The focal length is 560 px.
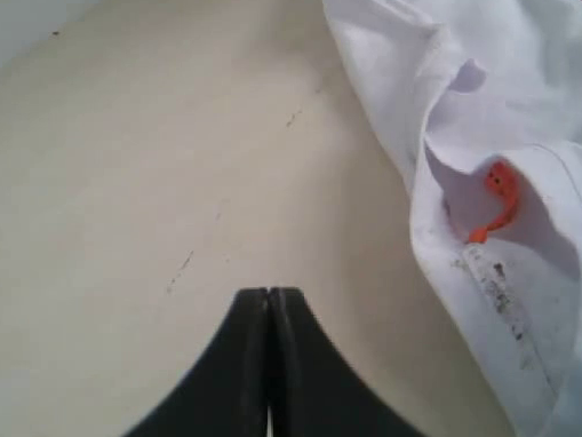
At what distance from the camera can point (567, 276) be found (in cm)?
20.0

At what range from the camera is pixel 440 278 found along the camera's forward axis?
0.732ft

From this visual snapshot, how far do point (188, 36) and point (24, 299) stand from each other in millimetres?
259

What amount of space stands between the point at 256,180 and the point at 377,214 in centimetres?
9.0

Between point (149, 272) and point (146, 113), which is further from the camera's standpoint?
point (146, 113)

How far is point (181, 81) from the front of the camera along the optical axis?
0.456 meters

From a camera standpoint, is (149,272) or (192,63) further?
(192,63)

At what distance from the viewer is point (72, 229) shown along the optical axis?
1.365 feet

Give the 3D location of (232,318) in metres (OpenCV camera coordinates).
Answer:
(-0.010, 0.018, 0.101)

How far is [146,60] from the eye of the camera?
0.505 m

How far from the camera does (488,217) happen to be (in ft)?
0.782

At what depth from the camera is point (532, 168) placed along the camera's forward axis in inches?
8.83

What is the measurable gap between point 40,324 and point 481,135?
0.298 meters

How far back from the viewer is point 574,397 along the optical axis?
186mm

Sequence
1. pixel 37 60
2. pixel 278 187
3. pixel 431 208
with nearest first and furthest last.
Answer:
1. pixel 431 208
2. pixel 278 187
3. pixel 37 60

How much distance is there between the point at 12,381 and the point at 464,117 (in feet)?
1.030

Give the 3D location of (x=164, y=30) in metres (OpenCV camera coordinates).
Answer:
(-0.120, -0.178, 0.520)

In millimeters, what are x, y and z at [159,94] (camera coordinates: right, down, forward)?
(-110, -104, 462)

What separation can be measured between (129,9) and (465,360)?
1.671ft

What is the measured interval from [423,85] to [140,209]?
212 mm

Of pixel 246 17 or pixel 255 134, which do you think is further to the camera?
pixel 246 17

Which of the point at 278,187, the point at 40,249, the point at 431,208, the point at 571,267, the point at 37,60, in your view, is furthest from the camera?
the point at 37,60

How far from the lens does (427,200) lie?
24.2 cm
